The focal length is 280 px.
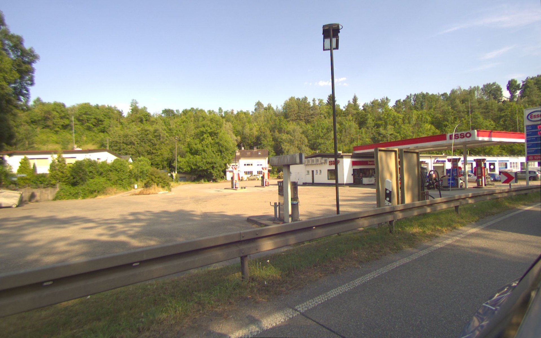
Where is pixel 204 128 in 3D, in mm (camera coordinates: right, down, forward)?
(-15142, -8815, 68513)

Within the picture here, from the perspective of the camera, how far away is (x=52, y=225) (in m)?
11.5

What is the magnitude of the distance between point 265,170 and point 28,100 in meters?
30.4

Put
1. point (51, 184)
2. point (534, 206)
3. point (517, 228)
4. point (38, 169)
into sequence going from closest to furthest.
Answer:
point (517, 228)
point (534, 206)
point (51, 184)
point (38, 169)

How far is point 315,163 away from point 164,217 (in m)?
32.6

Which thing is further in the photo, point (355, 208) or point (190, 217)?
point (355, 208)

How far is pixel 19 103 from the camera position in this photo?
2253cm

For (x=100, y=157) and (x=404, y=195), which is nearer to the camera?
(x=404, y=195)

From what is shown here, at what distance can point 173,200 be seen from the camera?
21.5m

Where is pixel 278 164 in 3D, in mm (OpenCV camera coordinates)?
(421, -63, 10122)

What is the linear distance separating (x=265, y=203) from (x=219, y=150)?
5295 cm

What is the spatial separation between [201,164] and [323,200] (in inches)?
1965

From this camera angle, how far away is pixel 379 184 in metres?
7.63

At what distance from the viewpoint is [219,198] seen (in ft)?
75.7

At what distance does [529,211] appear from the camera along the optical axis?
926 centimetres

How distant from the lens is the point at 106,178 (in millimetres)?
42790

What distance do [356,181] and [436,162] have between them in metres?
16.9

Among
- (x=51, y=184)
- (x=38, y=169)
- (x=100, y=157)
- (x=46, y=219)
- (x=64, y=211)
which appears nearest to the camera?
(x=46, y=219)

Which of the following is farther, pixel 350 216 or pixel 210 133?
pixel 210 133

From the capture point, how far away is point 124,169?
43.8 meters

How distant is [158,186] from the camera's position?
123 feet

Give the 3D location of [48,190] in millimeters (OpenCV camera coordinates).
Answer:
(-30077, 3340, 38568)

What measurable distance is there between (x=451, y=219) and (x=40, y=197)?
47815 millimetres
